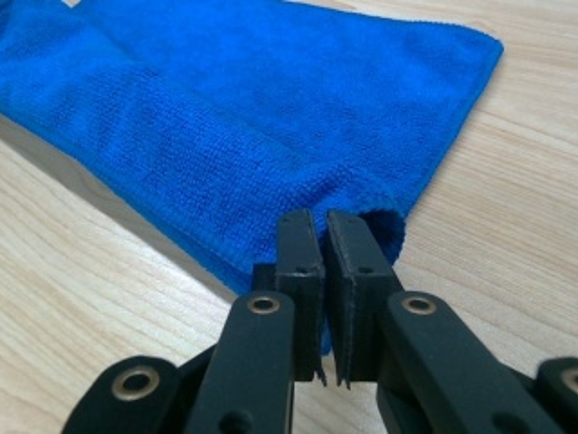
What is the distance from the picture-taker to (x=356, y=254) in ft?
0.26

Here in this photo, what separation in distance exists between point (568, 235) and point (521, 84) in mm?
87

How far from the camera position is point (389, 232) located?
122mm

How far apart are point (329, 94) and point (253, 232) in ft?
0.33

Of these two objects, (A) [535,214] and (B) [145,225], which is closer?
(A) [535,214]

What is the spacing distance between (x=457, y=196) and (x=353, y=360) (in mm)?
109

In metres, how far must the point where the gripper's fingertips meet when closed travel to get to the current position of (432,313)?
0.05

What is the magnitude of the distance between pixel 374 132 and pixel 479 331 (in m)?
0.10

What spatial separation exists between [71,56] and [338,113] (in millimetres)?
141

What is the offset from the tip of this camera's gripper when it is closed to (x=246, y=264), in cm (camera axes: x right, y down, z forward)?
(-2.1, 0.9, 1.4)

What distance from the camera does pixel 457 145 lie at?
0.18 metres

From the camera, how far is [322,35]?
0.737 ft

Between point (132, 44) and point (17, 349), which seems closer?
point (17, 349)

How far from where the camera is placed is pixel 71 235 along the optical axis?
176mm

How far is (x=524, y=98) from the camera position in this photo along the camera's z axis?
18.7cm

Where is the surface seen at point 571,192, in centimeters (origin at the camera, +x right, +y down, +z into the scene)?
(11.1, -1.0, 15.5)

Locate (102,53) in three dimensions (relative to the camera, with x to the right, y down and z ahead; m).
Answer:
(-0.097, -0.085, 0.200)

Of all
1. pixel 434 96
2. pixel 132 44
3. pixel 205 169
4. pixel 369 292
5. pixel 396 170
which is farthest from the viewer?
pixel 132 44

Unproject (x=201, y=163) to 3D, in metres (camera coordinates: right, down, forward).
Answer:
(-0.033, -0.020, 0.149)

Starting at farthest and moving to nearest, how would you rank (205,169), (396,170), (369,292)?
(396,170), (205,169), (369,292)

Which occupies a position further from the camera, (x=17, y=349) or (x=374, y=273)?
(x=17, y=349)

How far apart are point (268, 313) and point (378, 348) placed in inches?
0.91

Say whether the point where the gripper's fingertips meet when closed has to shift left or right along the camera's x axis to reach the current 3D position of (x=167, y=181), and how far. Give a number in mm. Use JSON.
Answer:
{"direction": "left", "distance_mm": 56}

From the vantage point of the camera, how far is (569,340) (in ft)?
0.41

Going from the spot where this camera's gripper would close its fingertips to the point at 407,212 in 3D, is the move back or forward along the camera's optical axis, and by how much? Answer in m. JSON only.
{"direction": "forward", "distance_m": 0.045}

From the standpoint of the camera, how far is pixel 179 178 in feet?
0.50

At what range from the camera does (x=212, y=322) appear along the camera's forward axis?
14.4 centimetres
